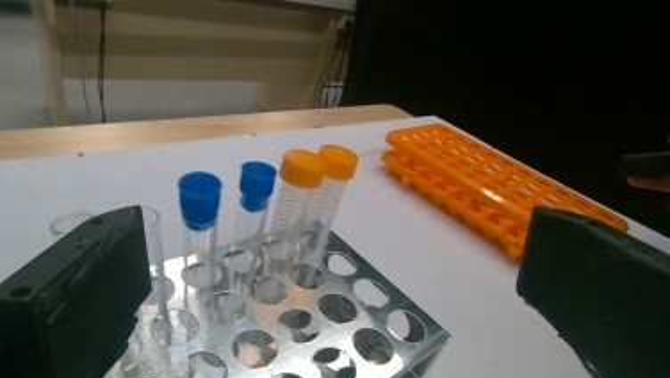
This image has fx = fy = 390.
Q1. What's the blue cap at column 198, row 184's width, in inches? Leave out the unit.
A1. 0.5

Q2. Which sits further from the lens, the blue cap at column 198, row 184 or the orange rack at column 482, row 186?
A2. orange rack

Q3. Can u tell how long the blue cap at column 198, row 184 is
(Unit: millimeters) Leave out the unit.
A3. 22

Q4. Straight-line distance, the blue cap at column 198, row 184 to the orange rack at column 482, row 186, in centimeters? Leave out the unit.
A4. 33.6

